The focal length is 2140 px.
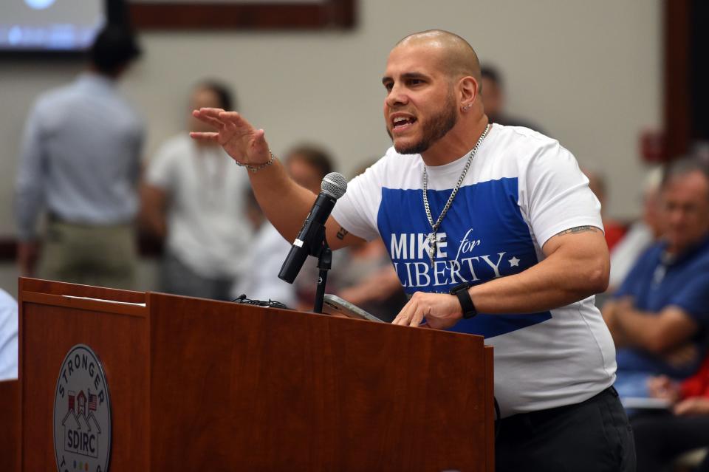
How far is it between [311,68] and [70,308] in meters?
7.96

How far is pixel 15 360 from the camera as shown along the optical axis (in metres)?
5.02

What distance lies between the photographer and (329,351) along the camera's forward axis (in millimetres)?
3824

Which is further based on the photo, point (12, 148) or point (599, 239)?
point (12, 148)

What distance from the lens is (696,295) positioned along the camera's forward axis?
7.45 m

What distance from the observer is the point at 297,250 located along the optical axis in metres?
4.19

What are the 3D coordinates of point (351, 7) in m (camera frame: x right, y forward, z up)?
(-0.02, 11.79, 1.26)

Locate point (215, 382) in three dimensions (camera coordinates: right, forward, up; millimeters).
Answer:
(-240, 3686, -253)

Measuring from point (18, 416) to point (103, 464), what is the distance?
0.68 meters

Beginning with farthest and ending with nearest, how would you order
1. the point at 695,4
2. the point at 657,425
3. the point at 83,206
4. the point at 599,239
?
1. the point at 695,4
2. the point at 83,206
3. the point at 657,425
4. the point at 599,239

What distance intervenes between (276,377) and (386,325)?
0.23 meters

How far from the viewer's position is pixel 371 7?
11812 millimetres

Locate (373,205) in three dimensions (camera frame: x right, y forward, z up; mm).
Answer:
(44, 4937, 70)

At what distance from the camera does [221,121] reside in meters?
4.75

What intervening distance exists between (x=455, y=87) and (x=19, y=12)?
6.86m

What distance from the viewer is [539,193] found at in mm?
4367

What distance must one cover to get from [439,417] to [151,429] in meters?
0.60

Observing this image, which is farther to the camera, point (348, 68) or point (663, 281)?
point (348, 68)

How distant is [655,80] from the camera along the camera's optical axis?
12461 millimetres

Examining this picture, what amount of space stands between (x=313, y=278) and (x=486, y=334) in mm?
4756

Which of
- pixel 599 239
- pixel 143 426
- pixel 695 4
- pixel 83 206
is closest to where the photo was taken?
pixel 143 426

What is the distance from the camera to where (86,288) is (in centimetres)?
400

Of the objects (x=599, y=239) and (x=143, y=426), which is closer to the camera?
(x=143, y=426)
